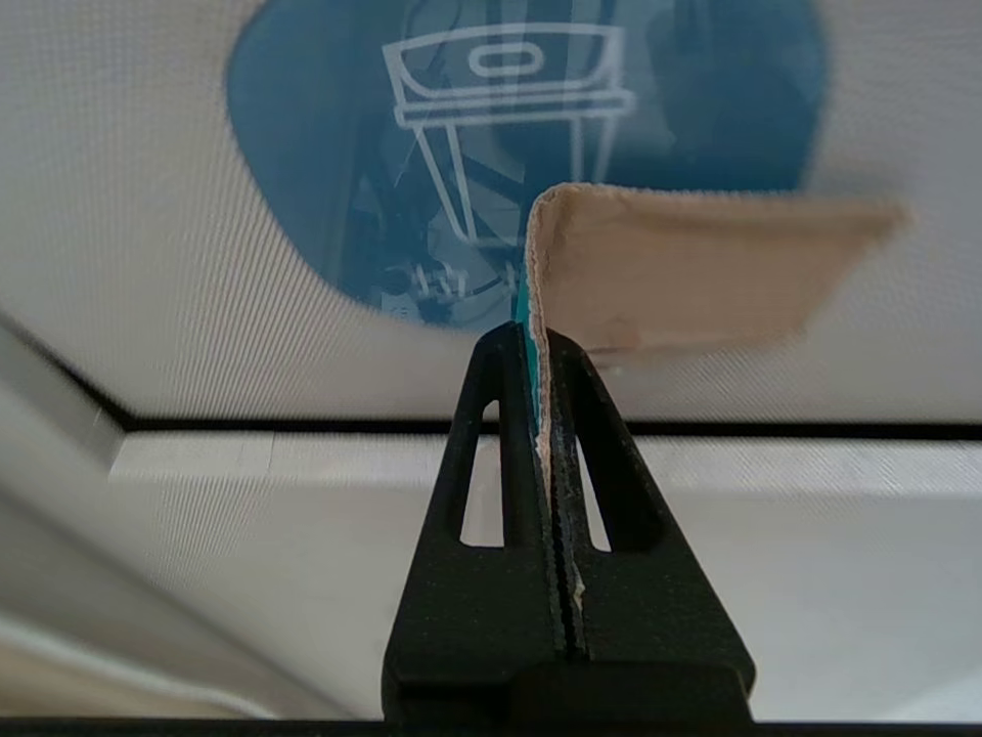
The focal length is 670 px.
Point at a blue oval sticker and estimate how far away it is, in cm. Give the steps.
Position in the image: (326, 153)
Opposite edges: (249, 164), (806, 164)
Size in pixels = 806 − 249 = 557 px
True size ≈ 9.5 cm
Depth = focal length × true size ÷ size in pixels = 670 × 9.5 ÷ 557 = 11.4 cm
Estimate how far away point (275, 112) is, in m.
0.10
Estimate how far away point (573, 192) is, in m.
0.11
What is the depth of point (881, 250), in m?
0.13
